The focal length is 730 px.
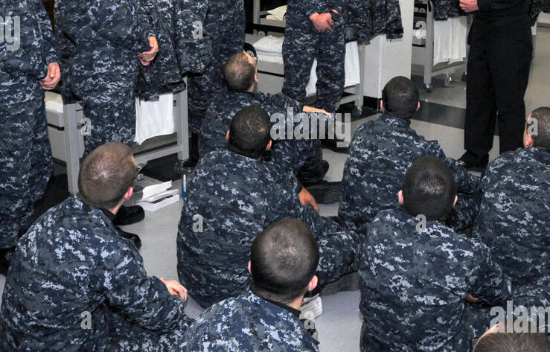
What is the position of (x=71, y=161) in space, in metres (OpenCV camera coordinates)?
(-1.15, -0.09, 4.20)

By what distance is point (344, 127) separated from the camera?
5487mm

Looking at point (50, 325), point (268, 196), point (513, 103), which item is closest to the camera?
point (50, 325)

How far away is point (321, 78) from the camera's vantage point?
5.18 metres

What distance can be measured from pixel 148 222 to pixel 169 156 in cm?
119

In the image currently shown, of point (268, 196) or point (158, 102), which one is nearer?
point (268, 196)

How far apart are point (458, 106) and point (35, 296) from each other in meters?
4.86

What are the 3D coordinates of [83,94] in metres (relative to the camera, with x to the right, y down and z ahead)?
(-0.99, -0.42, 3.84)

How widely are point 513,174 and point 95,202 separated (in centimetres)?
159

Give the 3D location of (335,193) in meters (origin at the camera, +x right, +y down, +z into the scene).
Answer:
(0.35, 0.10, 4.26)

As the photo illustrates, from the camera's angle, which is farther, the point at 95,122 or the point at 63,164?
the point at 63,164

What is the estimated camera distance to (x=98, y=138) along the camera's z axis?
3.90 m

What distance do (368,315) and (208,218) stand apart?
2.37 ft

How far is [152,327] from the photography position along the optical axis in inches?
93.0

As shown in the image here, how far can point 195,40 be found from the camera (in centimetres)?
452

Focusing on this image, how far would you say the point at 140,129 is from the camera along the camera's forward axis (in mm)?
4443

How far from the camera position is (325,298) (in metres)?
3.23

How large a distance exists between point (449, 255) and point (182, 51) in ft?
8.95

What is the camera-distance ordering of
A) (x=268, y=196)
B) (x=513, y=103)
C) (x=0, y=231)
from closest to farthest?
(x=268, y=196) < (x=0, y=231) < (x=513, y=103)

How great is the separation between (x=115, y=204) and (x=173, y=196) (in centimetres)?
204

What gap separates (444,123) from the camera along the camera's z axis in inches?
229

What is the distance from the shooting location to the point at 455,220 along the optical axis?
350cm

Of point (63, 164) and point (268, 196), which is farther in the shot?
point (63, 164)
